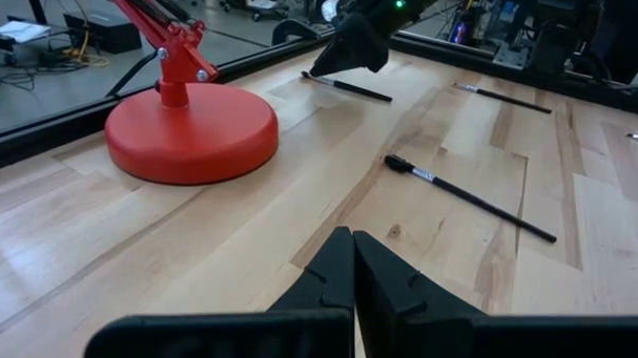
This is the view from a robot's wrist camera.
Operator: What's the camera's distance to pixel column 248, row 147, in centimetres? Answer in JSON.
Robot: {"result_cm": 28}
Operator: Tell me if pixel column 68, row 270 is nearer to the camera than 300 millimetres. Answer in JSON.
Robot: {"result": true}
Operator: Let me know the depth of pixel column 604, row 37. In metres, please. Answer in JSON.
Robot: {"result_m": 0.74}
